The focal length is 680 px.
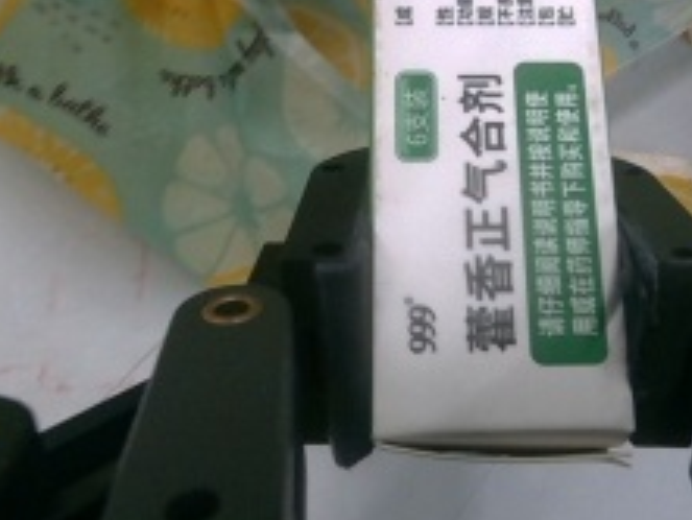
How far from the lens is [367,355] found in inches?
3.53

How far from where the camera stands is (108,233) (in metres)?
0.20

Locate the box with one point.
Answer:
[502, 211]

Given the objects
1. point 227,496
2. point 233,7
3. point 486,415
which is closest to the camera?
point 227,496

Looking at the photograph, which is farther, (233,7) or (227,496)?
(233,7)

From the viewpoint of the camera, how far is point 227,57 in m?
0.17

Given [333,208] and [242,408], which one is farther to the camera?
[333,208]

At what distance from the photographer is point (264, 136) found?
17.0cm

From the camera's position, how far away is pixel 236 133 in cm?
17.1

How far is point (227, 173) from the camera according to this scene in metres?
0.17

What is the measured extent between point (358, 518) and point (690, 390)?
118 millimetres

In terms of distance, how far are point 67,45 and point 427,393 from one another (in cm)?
12.0

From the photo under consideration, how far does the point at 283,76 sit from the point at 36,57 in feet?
0.17

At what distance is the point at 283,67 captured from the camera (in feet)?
0.55

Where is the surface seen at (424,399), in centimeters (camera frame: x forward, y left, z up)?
(8.7, -1.0, -1.8)

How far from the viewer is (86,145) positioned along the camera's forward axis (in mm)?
167

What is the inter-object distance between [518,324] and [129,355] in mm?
132

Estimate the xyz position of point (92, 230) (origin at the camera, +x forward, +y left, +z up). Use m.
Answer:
(0.200, 0.070, 0.008)
